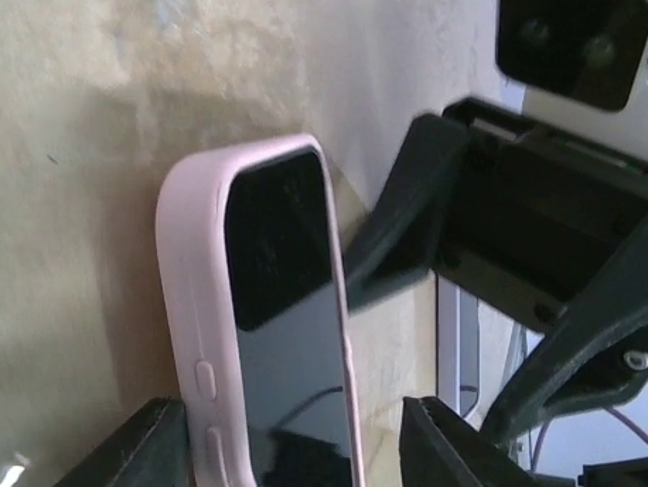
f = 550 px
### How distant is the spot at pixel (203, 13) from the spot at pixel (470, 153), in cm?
~11 centimetres.

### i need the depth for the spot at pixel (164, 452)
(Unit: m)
~0.08 metres.

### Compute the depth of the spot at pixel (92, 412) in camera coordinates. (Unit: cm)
~9 centimetres.

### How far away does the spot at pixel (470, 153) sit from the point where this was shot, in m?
~0.20 metres.

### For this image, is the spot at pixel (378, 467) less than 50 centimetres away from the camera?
Yep.

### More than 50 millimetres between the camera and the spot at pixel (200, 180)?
Yep.

